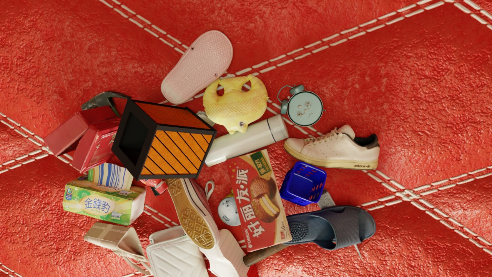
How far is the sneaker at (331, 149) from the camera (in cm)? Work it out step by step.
Edge pixels: (284, 142), (379, 149)
Actual size across the view ≈ 23.9 cm
Apparent size = √((379 - 284)² + (149 - 142)²) = 95 px
Focal length ≈ 350 px
Depth = focal length × actual size / apparent size = 350 × 23.9 / 95 = 88.1 cm
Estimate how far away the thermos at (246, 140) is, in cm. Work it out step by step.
Edge pixels: (205, 159), (286, 128)
Actual size across the view ≈ 22.6 cm
Apparent size = √((286 - 205)² + (159 - 128)²) = 87 px
Depth = focal length × actual size / apparent size = 350 × 22.6 / 87 = 90.9 cm
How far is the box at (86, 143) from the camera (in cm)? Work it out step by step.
Edge pixels: (53, 154), (112, 110)
Actual size across the view ≈ 18.3 cm
Apparent size = √((112 - 53)² + (154 - 110)²) = 74 px
Depth = focal length × actual size / apparent size = 350 × 18.3 / 74 = 86.6 cm
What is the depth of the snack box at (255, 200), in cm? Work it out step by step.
Edge pixels: (246, 154), (270, 246)
Actual size across the view ≈ 24.0 cm
Apparent size = √((270 - 246)² + (246 - 154)²) = 95 px
Depth = focal length × actual size / apparent size = 350 × 24.0 / 95 = 88.4 cm
